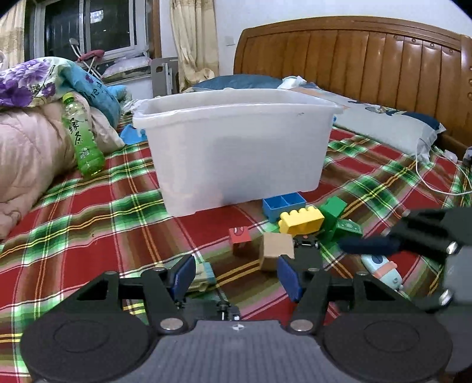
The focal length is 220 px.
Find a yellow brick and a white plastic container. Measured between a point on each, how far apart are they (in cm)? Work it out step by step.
Yellow brick: pixel (301, 222), depth ≈ 23.1 cm
White plastic container: pixel (236, 147), depth ≈ 24.6 cm
Difference across the image ≈ 11.0 cm
Depth difference = 24.6 - 23.1 = 1.5 cm
Total distance = sqrt(difference across the image^2 + depth difference^2) = sqrt(11.0^2 + 1.5^2) = 11.1 cm
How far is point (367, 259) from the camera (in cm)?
21.1
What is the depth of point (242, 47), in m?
1.407
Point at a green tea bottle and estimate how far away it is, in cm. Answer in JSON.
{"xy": [84, 138], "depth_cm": 37.0}
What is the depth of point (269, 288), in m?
0.197
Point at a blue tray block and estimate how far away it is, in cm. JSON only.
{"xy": [284, 205], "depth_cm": 26.2}
